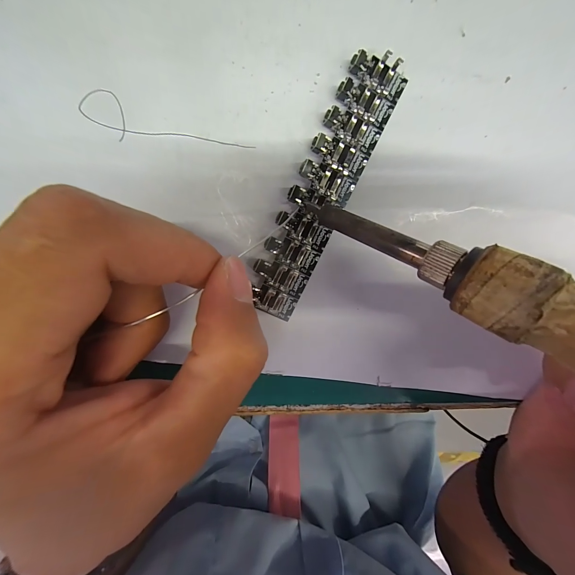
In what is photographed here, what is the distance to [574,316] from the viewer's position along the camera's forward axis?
0.060 metres

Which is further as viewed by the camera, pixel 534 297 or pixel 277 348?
pixel 277 348

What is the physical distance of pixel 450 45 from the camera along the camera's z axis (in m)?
0.113

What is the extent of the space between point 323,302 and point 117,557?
9.96 inches

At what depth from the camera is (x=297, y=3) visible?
0.109 m

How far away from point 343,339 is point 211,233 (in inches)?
2.93

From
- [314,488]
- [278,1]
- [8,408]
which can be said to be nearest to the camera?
[8,408]

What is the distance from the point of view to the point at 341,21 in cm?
11.1

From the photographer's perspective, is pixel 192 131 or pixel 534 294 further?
pixel 192 131

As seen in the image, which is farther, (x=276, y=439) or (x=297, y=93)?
(x=276, y=439)

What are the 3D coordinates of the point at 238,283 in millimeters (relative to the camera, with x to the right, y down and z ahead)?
(-15, -1, 85)

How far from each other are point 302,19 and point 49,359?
0.464ft

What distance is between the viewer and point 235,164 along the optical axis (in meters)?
0.116

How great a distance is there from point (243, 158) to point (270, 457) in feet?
0.900

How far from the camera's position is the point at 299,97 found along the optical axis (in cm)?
11.4

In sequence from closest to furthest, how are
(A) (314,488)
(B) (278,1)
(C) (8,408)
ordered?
(C) (8,408) < (B) (278,1) < (A) (314,488)

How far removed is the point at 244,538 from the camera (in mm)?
196

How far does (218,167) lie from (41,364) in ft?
0.301

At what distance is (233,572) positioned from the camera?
0.177 metres

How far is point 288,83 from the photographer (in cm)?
11.3

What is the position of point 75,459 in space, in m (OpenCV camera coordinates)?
(-0.050, 0.041, 0.066)

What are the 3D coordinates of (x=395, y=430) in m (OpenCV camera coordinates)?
(0.124, 0.165, 0.323)

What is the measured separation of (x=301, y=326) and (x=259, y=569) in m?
0.174
